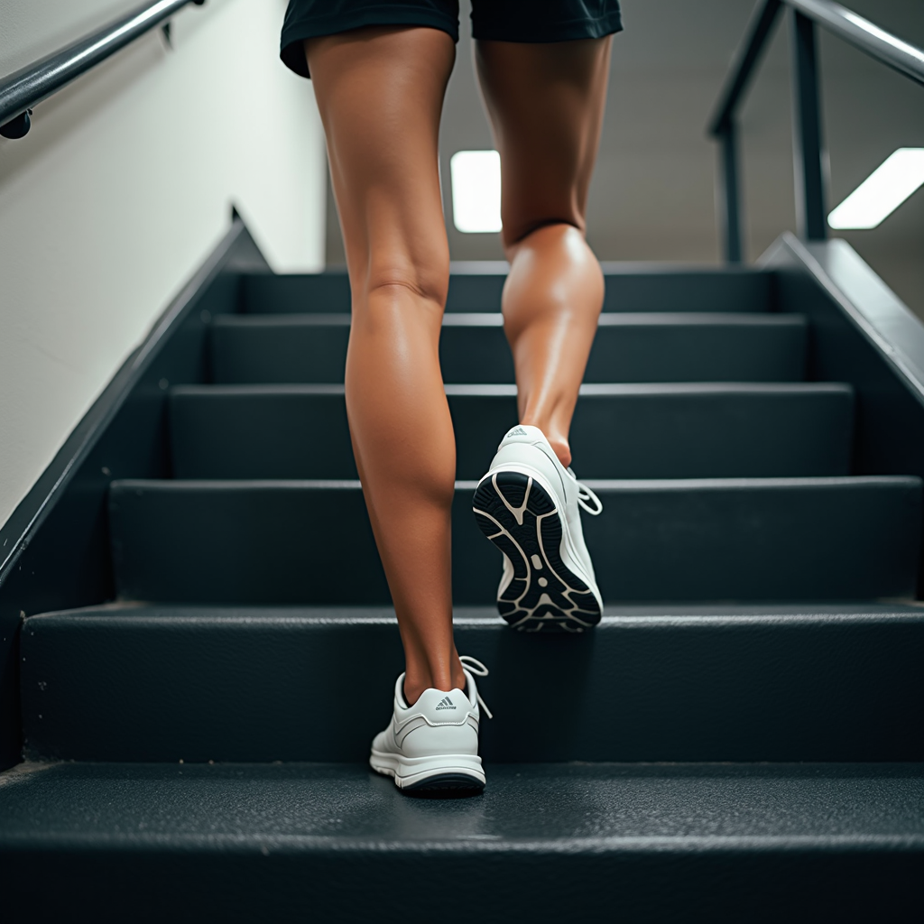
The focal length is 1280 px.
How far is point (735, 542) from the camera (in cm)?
148.2
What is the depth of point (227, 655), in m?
1.309
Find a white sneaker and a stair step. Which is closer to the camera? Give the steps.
White sneaker: at (539, 536), depth ≈ 117.5 cm
Stair step: at (489, 416), depth ≈ 166.0 cm
Depths: 117.5 < 166.0
Closer to the camera: white sneaker
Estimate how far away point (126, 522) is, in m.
1.513
